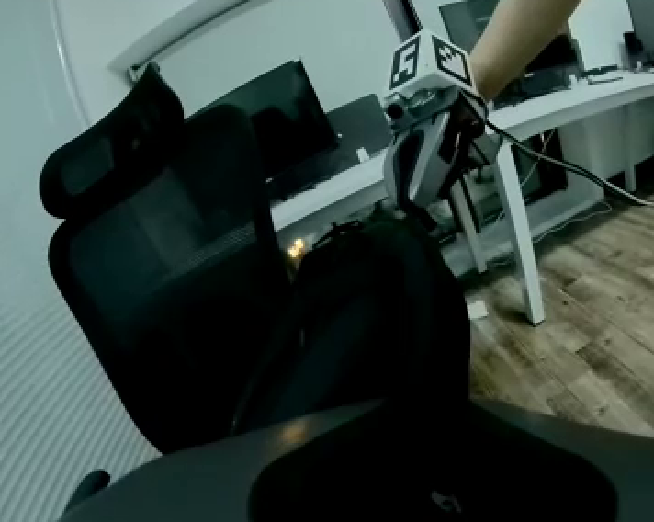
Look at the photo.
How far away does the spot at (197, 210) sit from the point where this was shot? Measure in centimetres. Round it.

48 centimetres

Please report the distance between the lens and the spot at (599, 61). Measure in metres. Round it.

1.00 metres

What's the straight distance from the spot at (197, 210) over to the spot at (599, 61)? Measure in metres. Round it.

2.33 metres

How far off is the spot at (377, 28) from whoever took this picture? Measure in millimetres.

1267 millimetres

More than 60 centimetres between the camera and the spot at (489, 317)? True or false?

true

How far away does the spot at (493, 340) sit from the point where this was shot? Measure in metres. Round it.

1.00 metres

